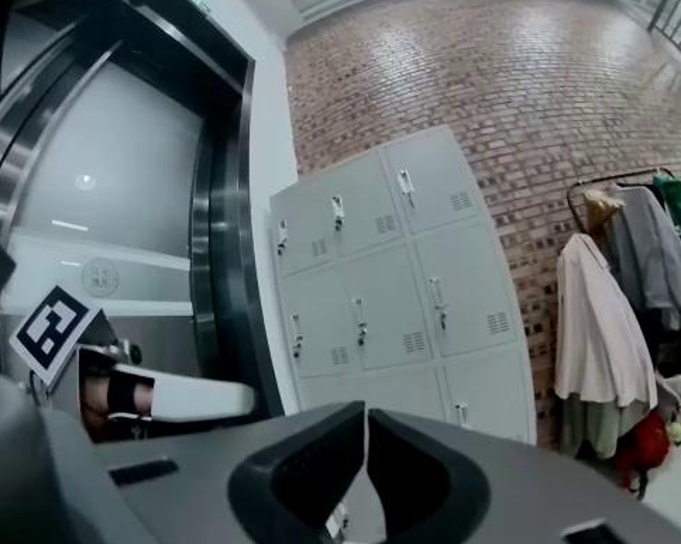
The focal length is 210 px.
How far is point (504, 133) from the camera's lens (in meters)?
1.00

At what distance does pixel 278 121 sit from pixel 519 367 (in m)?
2.18

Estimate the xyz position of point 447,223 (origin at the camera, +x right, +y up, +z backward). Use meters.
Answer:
(0.371, 0.179, -0.687)

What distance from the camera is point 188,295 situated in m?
0.79

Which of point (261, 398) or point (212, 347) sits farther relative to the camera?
point (212, 347)

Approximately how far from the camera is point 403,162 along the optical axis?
0.79m

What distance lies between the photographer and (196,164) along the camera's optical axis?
981 mm

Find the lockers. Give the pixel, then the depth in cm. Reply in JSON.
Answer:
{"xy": [396, 276], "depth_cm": 73.3}

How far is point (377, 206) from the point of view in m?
0.81

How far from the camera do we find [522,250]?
2.893 ft

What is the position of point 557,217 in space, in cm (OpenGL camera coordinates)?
(116.6, 34.0, -81.3)

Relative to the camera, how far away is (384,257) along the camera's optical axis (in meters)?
0.77

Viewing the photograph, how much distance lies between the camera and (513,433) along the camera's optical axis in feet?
1.52

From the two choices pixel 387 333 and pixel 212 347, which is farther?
pixel 212 347

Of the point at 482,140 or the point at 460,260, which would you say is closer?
the point at 460,260

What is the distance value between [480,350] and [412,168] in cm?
71.9

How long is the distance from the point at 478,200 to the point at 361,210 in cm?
44.1

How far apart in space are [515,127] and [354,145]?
108.6cm
